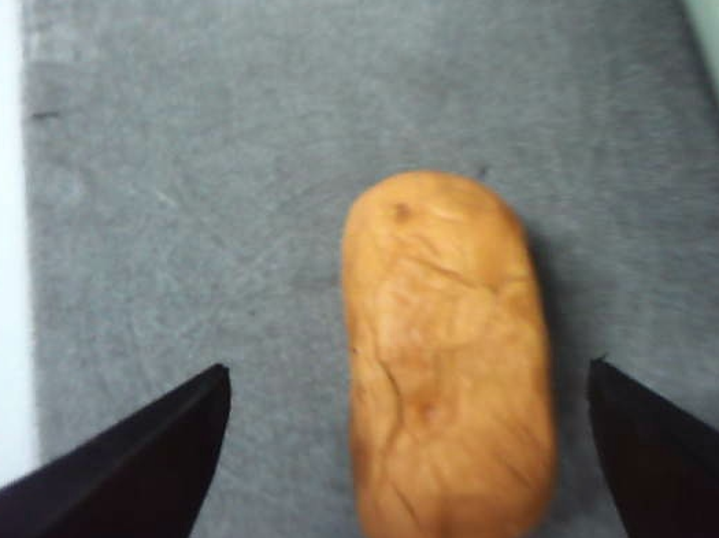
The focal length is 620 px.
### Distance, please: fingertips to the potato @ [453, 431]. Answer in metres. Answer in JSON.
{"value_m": 0.018}

